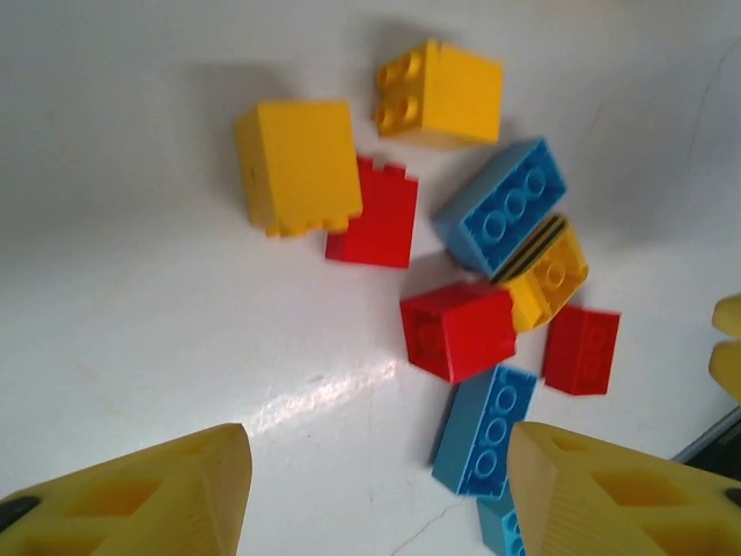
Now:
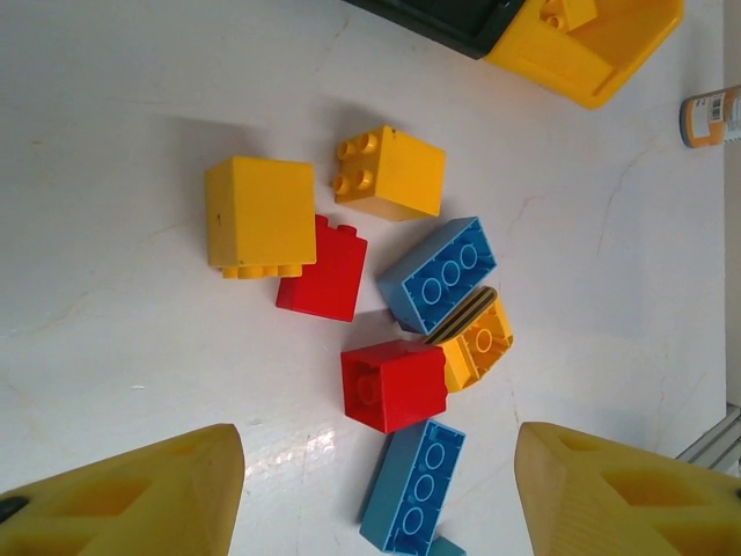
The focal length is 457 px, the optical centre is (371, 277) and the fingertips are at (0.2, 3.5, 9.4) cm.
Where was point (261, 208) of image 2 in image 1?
[294, 160]
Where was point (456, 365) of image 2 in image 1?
[526, 304]
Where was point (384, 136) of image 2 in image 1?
[429, 53]
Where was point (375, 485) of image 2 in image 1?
[445, 429]
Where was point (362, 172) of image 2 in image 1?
[407, 99]
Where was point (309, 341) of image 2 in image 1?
[365, 291]
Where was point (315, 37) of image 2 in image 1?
out of view
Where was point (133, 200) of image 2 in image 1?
[161, 165]
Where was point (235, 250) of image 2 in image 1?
[273, 209]
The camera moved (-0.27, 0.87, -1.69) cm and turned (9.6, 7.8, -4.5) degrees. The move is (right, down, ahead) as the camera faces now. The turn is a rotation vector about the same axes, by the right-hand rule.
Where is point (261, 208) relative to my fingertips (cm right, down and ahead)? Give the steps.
Match in image 1: (294, 160)
Lens distortion: small
Corrected for the turn = (294, 160) rotated by (-9.6, -7.8, 4.5) degrees = (238, 229)
Disparity in x = 238 - 261 = -23 px
Pixels from centre = 238 - 371 = -133 px
Depth = (focal length * move right - pixels from centre * move ahead) / disparity = (457 * (-0.27) - (-133) * (-1.69)) / (-23) = (-123.39 - 224.77) / (-23) = -348.16 / (-23) = 15.1 cm
Right of the camera = (x - centre x) * depth / focal length = (261 - 371) * 15.1 / 457 = -3.6 cm
Down from the camera = (y - centre y) * depth / focal length = (208 - 277) * 15.1 / 457 = -2.3 cm
From the fingertips = (right, down, depth) - fingertips = (-3.6, -2.3, 15.1) - (0.2, 3.5, 9.4) = (-3.8, -5.8, 5.7) cm
Between the fingers? no
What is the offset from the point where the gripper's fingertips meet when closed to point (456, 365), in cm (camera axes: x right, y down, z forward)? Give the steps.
Match in image 1: (526, 304)
Lens distortion: small
Corrected for the turn = (526, 304) rotated by (-9.6, -7.8, 4.5) degrees = (457, 390)
Disparity in y = 390 - 365 = 25 px
Pixels from centre = 390 - 277 = 113 px
Depth = (focal length * move down - pixels from centre * move ahead) / disparity = (457 * 0.87 - 113 * (-1.69)) / 25 = (397.59 - (-190.97)) / 25 = 588.56 / 25 = 23.5 cm
Right of the camera = (x - centre x) * depth / focal length = (456 - 371) * 23.5 / 457 = 4.4 cm
Down from the camera = (y - centre y) * depth / focal length = (365 - 277) * 23.5 / 457 = 4.5 cm
From the fingertips = (right, down, depth) - fingertips = (4.4, 4.5, 23.5) - (0.2, 3.5, 9.4) = (4.2, 1.0, 14.1) cm
Between the fingers? no
